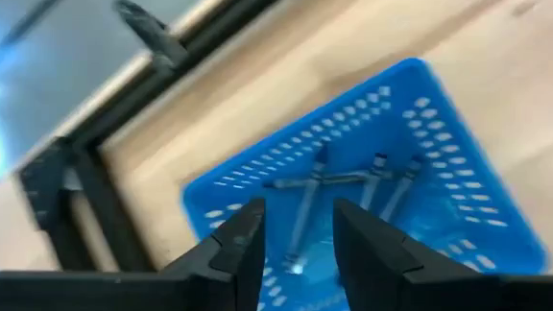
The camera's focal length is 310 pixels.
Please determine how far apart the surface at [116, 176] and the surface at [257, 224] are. About 0.234 m.
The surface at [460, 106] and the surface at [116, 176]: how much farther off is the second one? About 0.076 m.
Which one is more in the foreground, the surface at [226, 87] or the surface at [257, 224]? The surface at [257, 224].
